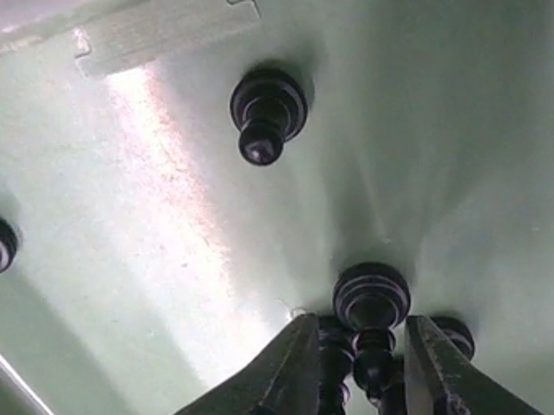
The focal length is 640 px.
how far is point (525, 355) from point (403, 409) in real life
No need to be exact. 4 cm
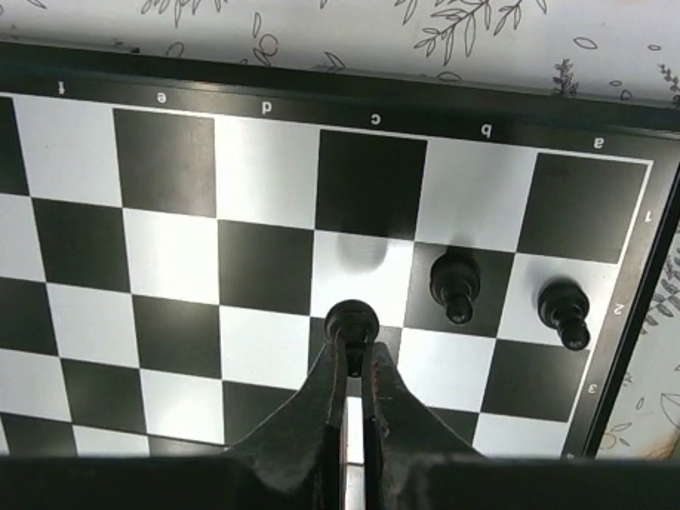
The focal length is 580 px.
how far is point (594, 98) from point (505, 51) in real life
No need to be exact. 3 cm
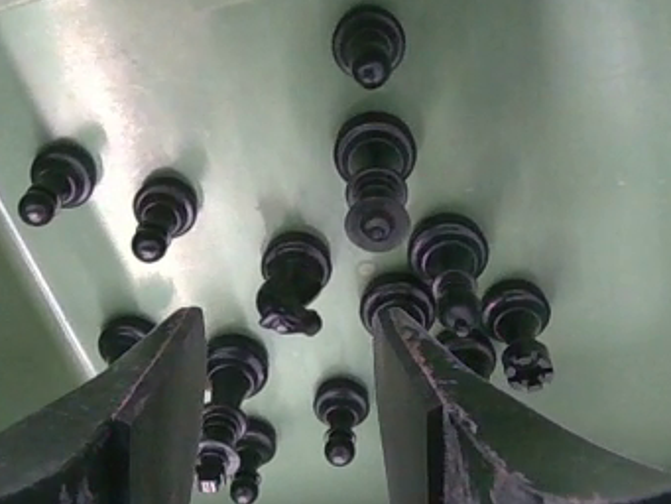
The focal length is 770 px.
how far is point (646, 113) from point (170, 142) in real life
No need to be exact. 11 cm
